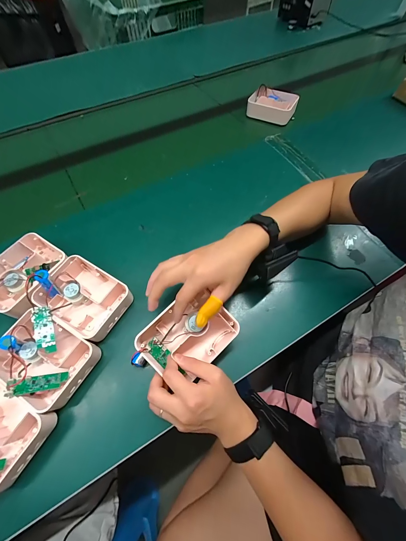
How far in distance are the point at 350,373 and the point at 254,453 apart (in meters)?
0.169

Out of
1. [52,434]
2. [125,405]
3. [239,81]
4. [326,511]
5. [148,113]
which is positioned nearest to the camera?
[326,511]

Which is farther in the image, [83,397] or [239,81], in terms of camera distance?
[239,81]

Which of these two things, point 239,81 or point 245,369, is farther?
point 239,81

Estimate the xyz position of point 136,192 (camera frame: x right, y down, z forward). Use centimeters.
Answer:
(-15.3, -18.2, 52.8)

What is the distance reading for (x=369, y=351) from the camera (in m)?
0.307

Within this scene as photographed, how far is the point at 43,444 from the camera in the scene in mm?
306

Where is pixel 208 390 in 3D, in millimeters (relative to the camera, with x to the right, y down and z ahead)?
(7, 151, 286)

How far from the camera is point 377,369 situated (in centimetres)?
28.5

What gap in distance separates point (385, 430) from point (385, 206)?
10.30 inches

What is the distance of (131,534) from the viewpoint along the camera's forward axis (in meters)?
0.632

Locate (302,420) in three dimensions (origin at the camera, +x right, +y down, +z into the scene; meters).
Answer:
(0.179, 0.270, 0.410)

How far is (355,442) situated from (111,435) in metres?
0.348

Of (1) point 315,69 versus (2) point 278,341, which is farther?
(1) point 315,69

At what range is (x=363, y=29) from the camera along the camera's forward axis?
97.9cm

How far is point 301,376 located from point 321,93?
3.168ft

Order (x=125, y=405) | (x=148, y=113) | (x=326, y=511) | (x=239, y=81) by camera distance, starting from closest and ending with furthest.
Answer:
(x=326, y=511) → (x=125, y=405) → (x=148, y=113) → (x=239, y=81)

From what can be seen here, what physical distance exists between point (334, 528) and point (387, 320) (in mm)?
244

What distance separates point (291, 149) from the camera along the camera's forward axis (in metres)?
0.582

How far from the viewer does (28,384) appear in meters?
0.305

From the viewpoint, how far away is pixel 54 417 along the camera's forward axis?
31.6 cm

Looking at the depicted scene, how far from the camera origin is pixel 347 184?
1.284ft

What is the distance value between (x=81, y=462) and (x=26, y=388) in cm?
13.5
